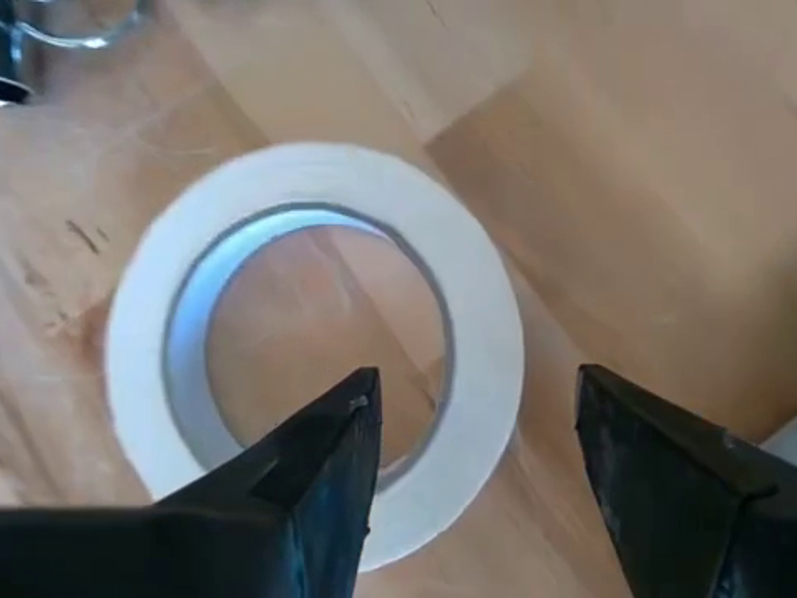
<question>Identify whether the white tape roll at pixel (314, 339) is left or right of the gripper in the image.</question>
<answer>left</answer>
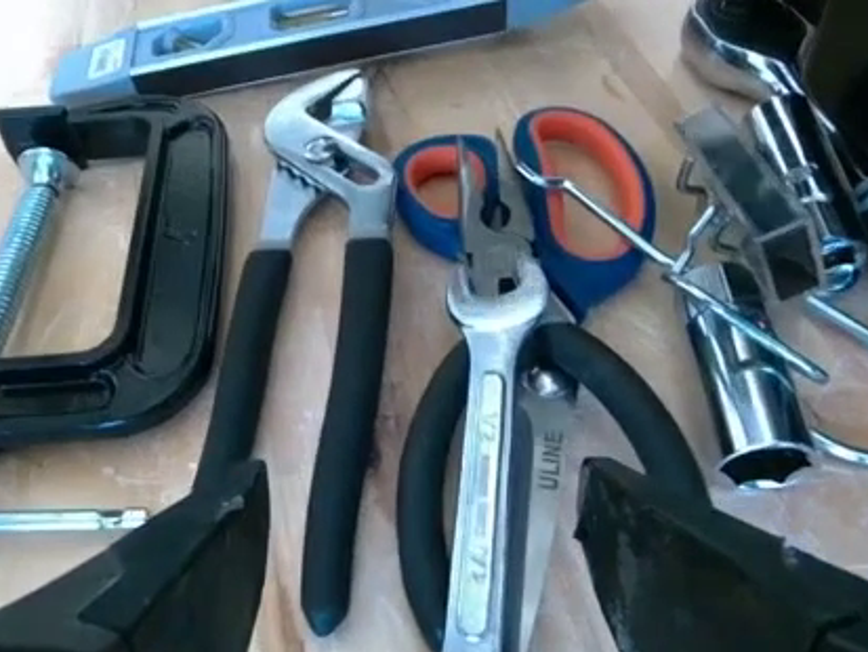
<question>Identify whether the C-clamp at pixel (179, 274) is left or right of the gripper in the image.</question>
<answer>left</answer>
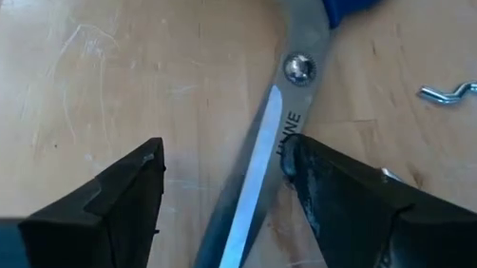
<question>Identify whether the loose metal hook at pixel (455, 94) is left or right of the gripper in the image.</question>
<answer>right</answer>
